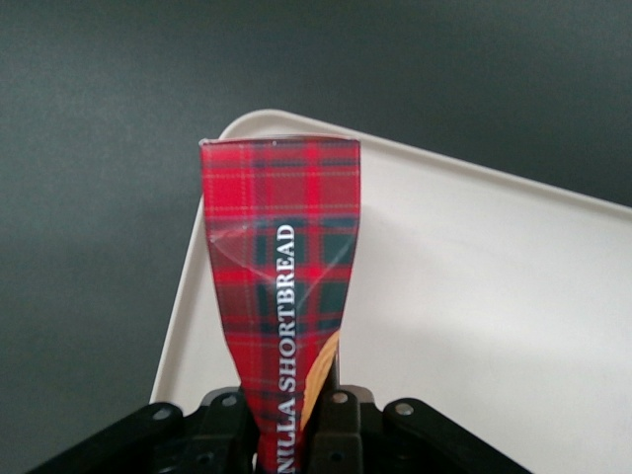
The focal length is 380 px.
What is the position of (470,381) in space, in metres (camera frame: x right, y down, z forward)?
(0.097, 0.089, 0.244)

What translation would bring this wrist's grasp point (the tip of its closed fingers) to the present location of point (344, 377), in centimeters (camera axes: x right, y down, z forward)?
(2.8, 3.1, 7.2)

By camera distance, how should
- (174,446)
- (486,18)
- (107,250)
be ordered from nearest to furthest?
(174,446) < (107,250) < (486,18)

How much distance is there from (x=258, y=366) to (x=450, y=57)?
0.233 metres

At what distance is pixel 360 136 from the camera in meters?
0.237

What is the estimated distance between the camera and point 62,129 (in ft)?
0.743

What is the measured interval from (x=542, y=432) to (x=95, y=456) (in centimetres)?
26.3

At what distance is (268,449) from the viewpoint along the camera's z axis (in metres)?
0.113

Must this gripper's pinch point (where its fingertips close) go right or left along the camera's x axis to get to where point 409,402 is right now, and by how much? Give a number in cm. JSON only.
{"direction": "right", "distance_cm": 3.8}

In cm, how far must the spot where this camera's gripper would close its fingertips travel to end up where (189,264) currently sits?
9.9

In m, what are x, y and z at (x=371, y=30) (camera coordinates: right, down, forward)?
(0.034, -0.136, 0.244)

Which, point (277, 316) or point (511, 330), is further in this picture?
point (511, 330)

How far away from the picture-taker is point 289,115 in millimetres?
234

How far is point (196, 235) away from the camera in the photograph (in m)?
0.229

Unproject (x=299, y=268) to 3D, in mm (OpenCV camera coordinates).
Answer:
(-5, 7, 105)

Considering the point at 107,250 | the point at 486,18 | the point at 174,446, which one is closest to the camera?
the point at 174,446

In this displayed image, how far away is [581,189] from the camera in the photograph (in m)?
0.255

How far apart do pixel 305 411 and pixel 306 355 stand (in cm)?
1.8

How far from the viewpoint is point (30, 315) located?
0.224 meters

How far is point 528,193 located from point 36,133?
1.010ft

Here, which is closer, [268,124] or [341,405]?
[341,405]

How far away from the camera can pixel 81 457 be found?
0.092 meters

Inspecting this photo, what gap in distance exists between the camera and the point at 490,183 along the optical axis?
0.248 meters

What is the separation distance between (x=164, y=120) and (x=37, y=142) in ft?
0.245

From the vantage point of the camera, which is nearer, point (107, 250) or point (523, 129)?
point (107, 250)

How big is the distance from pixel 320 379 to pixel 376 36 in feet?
0.719

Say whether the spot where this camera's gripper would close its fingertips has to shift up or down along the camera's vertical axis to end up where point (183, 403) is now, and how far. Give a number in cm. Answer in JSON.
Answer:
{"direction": "down", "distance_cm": 4.5}
